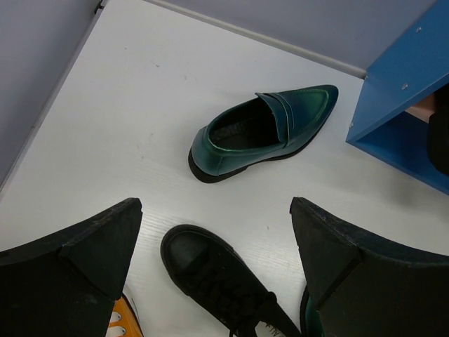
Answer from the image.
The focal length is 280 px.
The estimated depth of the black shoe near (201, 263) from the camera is 35.8 cm.
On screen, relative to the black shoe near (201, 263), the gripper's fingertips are higher.
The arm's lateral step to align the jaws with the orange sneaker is 11.5 cm left.
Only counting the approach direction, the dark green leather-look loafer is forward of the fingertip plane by 23.6 cm.
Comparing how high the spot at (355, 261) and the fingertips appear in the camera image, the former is lower.
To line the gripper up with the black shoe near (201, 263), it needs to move 2.6 cm left.
